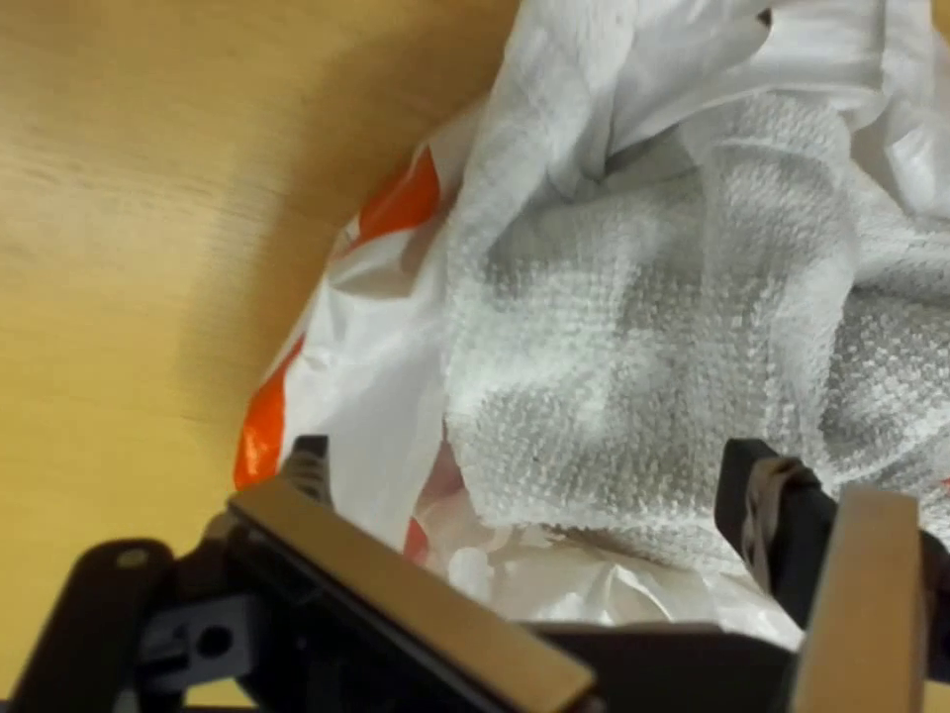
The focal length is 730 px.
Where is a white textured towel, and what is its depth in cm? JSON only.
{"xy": [705, 298], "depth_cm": 20.6}
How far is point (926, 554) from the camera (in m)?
0.113
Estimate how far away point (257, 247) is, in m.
0.270
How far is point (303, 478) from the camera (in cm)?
13.1
